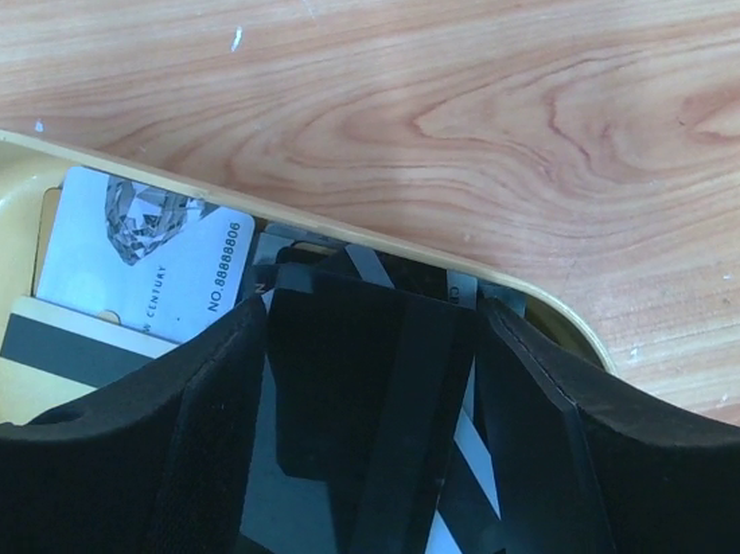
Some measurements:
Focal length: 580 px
Give me the depth of the card located at (147, 250). Give it in cm. 15.7
In this image, is the card located at (147, 250) narrower than 9 cm? Yes.
length the card located at (147, 250) please
Give it in cm. 5.4
